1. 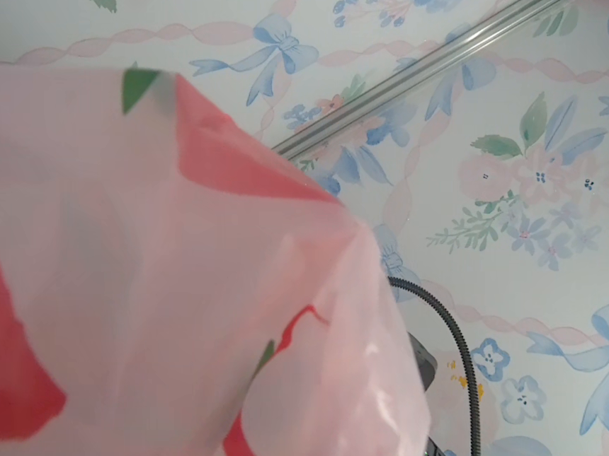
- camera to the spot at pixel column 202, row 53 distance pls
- 68.1 cm
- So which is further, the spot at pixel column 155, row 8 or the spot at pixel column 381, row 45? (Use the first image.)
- the spot at pixel column 381, row 45
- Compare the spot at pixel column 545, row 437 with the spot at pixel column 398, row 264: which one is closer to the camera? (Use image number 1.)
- the spot at pixel column 545, row 437
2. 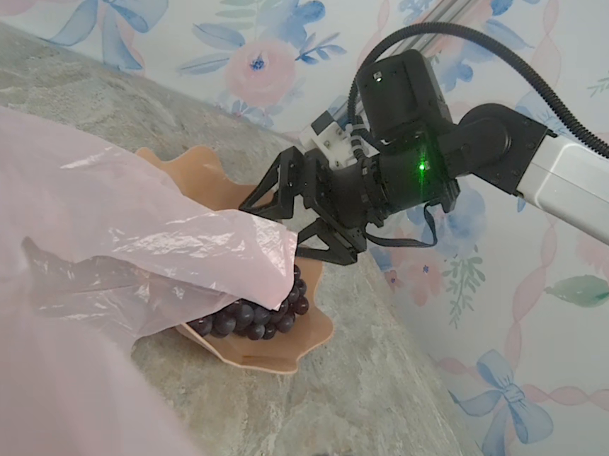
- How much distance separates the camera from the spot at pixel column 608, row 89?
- 70.1 cm
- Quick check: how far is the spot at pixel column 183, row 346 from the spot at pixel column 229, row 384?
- 5.4 cm
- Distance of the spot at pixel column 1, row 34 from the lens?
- 51.8 cm
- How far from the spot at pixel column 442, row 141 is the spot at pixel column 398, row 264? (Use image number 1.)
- 23.3 cm
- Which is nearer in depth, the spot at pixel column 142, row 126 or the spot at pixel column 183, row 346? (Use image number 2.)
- the spot at pixel column 183, row 346
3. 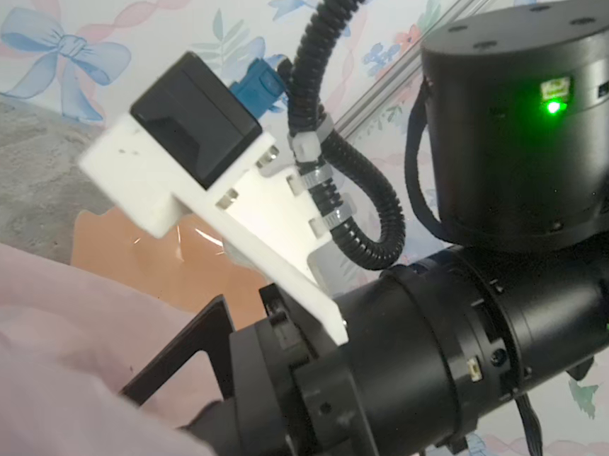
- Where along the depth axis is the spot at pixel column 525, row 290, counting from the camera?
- 15.0 cm
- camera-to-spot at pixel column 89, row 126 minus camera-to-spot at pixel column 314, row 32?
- 53.3 cm
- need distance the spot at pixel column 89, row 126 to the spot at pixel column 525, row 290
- 63.7 cm
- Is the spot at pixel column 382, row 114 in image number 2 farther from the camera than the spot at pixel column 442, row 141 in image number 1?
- no
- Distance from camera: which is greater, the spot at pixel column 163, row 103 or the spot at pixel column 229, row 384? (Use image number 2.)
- the spot at pixel column 163, row 103
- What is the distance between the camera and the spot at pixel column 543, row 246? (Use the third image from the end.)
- 77.3 cm
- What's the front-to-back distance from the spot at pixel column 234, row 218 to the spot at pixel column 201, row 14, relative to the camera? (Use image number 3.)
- 49.6 cm
